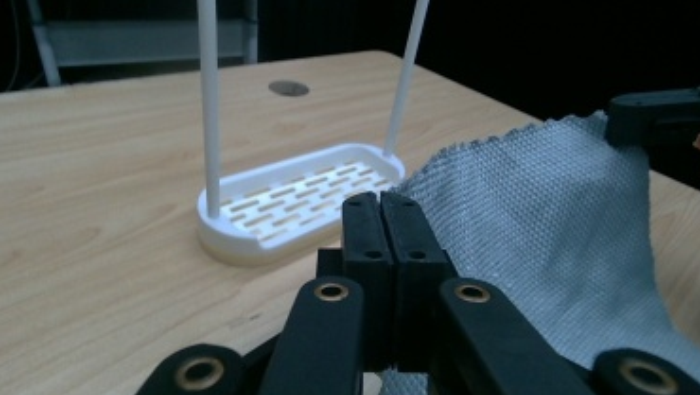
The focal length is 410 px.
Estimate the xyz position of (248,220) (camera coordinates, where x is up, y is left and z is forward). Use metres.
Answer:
(-0.015, 0.067, 0.268)

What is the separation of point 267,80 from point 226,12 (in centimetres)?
174.8

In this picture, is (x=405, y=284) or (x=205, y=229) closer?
(x=405, y=284)

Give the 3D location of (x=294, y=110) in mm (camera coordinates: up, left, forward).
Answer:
(95, 61, 449)

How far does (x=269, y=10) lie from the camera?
2.159m

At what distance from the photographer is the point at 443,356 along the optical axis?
0.072 meters

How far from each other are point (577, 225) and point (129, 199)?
0.934 ft

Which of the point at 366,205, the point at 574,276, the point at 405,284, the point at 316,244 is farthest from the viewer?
the point at 316,244

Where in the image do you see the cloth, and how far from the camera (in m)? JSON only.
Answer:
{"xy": [542, 205], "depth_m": 0.210}

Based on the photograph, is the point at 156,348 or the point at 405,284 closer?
the point at 405,284

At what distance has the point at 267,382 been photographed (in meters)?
0.051

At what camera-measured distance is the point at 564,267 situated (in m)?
0.222

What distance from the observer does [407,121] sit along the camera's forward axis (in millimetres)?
469

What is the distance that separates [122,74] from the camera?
72.72 inches

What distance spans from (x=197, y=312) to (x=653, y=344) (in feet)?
0.829

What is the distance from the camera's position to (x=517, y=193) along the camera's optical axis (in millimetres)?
206

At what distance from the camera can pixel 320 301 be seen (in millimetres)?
68

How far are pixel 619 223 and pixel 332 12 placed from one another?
8.016 feet
